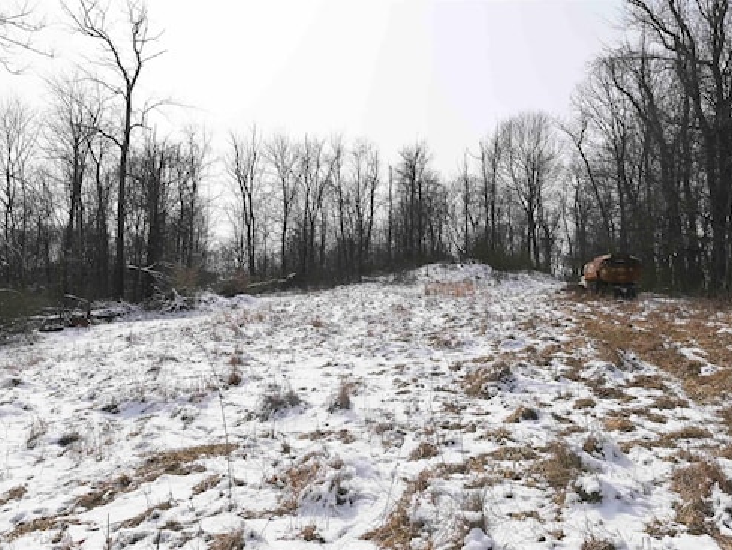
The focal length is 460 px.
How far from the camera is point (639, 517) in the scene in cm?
309

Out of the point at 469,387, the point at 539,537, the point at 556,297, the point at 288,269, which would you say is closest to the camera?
the point at 539,537

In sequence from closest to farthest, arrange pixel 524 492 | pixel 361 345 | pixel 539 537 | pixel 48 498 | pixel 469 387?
pixel 539 537
pixel 524 492
pixel 48 498
pixel 469 387
pixel 361 345

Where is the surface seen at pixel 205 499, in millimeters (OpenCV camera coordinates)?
(-1308, 1848, 3871)

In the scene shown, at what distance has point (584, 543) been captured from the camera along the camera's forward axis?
112 inches

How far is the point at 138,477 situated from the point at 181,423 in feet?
4.63

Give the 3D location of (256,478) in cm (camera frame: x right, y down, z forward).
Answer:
(-97, 183, 419)

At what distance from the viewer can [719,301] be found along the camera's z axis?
1101 cm

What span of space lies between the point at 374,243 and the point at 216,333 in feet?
130

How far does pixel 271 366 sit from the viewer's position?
26.4ft

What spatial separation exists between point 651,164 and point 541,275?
28.1ft

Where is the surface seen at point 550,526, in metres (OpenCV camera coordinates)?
(1.27, 1.73, 3.09)

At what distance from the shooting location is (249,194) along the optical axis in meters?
42.2

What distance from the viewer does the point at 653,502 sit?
10.7 ft

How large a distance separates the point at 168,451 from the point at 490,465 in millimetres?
3343

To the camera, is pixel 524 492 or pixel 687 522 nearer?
pixel 687 522

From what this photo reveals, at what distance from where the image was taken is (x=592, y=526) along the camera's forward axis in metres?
3.03

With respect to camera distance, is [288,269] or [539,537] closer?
[539,537]

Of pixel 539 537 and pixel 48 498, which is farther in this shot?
pixel 48 498

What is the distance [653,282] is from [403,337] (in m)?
13.1

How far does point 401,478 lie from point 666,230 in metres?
18.5

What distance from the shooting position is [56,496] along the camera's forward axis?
423 centimetres

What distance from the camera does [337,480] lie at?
3.86 m
